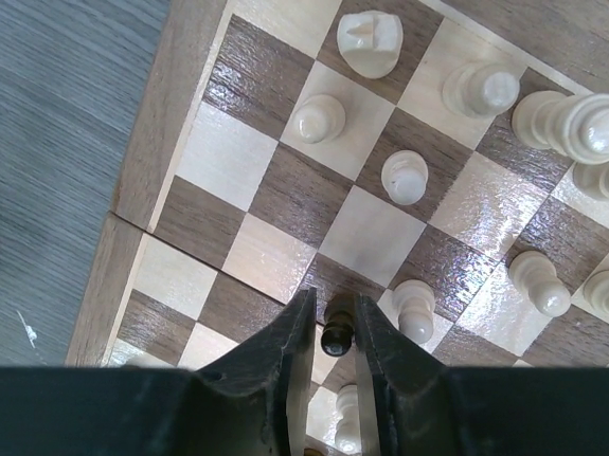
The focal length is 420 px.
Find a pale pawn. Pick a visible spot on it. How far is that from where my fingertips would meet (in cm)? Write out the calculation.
Where the fingertips would meet: pixel (332, 303), depth ≈ 14.9 cm
Pale pawn: pixel (533, 275), depth ≈ 13.8 cm
Forward = object depth - fingertip depth = 13.8 - 14.9 = -1.1 cm
Right of the fingertips ≈ 6.7 cm
Down from the fingertips ≈ -1.1 cm
Distance = sqrt(forward^2 + right^2 + down^2) = sqrt((-1.1)^2 + 6.7^2 + (-1.1)^2) = 6.9 cm
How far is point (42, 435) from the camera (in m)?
0.03
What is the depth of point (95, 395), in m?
0.03
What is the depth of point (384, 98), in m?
0.14
